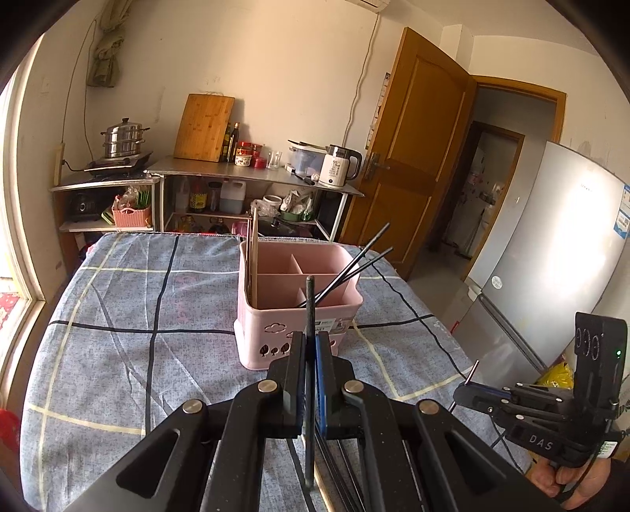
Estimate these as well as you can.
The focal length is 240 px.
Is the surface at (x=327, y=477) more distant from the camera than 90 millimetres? yes
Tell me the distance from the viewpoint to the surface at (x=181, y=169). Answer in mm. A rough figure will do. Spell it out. one thousand sixteen millimetres
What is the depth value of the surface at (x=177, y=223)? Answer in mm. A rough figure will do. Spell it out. one thousand three hundred ninety millimetres
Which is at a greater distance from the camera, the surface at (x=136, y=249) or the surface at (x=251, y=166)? the surface at (x=251, y=166)
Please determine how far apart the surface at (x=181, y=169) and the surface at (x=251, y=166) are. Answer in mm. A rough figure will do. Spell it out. four hundred seventy-nine millimetres
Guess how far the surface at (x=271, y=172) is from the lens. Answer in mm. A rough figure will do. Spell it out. one thousand three hundred twelve millimetres
